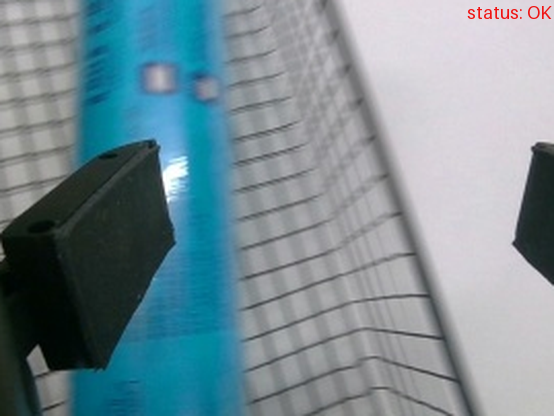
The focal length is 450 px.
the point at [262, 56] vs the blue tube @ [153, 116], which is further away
the point at [262, 56]

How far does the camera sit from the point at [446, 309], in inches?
8.1 inches

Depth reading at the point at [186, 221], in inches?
5.7 inches

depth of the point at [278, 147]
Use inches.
8.4 inches

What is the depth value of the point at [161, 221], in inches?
4.0 inches

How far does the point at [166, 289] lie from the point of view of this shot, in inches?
5.4 inches

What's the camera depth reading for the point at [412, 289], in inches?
7.8 inches

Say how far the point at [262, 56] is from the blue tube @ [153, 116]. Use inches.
3.5 inches

